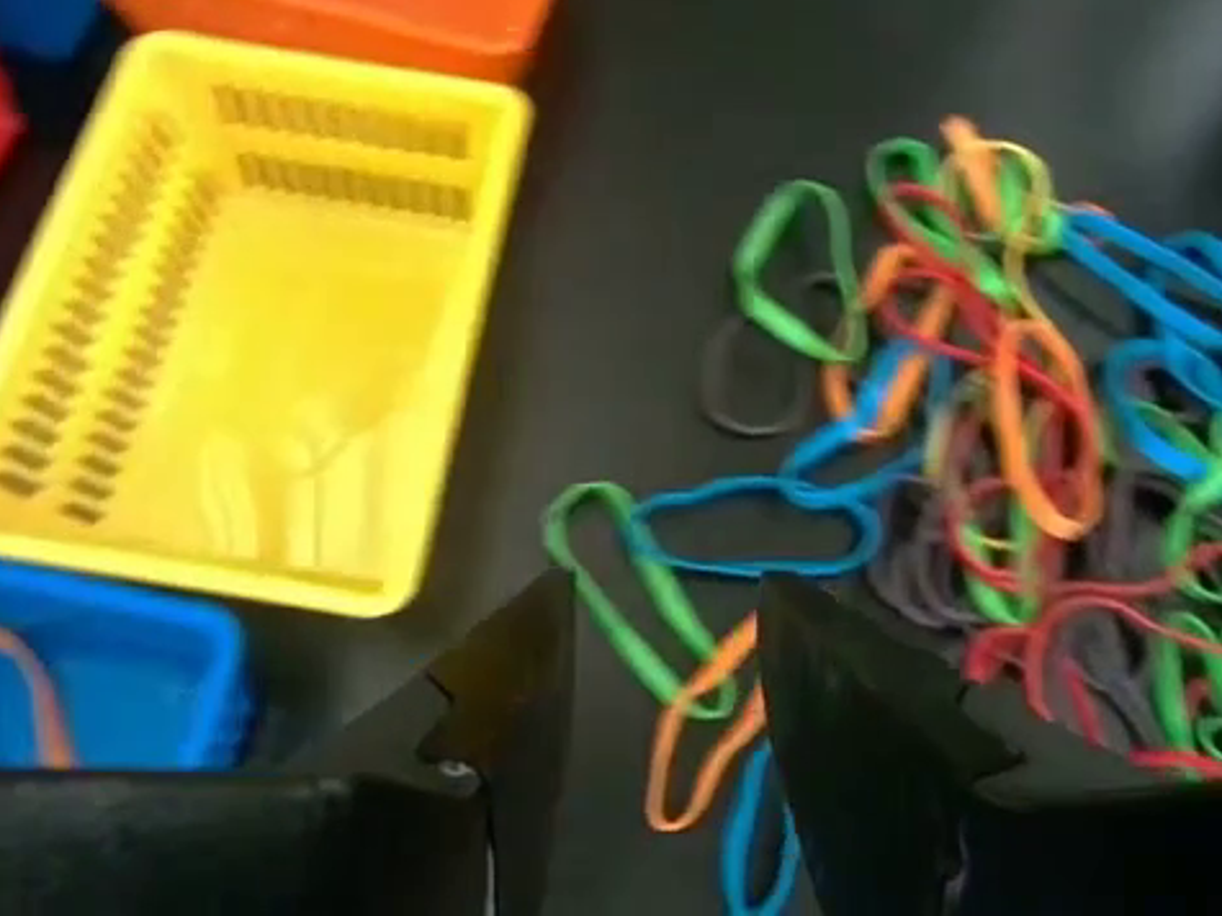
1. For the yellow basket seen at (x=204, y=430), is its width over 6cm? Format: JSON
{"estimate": true}
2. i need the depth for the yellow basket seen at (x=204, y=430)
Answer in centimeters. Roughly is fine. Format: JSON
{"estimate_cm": 25}
